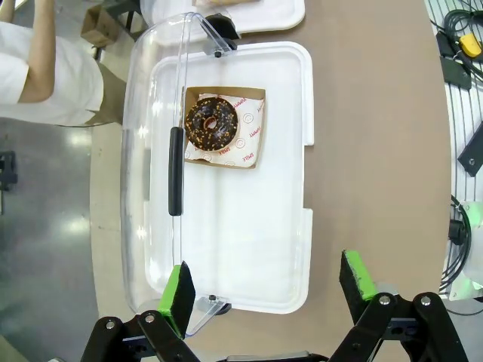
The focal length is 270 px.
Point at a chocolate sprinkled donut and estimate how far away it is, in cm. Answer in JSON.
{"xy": [212, 120], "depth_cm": 44.4}
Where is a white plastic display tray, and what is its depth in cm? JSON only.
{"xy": [247, 224], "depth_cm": 45.4}
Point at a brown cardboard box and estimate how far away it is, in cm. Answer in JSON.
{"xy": [99, 30], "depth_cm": 148.5}
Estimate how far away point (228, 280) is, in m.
0.459
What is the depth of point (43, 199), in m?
1.811
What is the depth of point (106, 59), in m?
1.677
